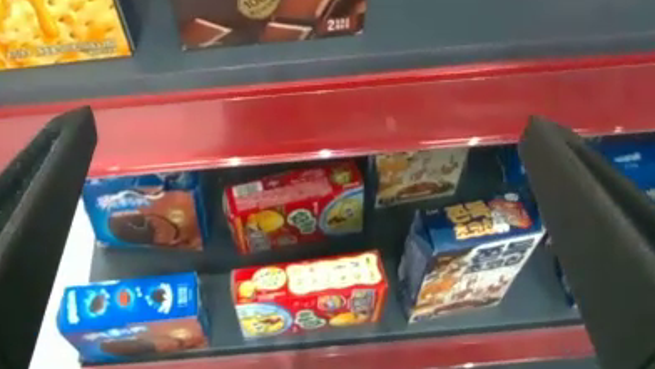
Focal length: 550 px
### Less than 2000 millimeters between the lens and pixel <492, 157>? Write 1 for yes and 0 for no.
1

### What's the range from the camera to pixel <634, 75> (millimeters)? Tell me briefly.
I'd say 274 millimeters.

### What depth would a depth sensor at the camera report for pixel <107, 267> (millimeters)? Tell me briefly.
Looks like 582 millimeters.

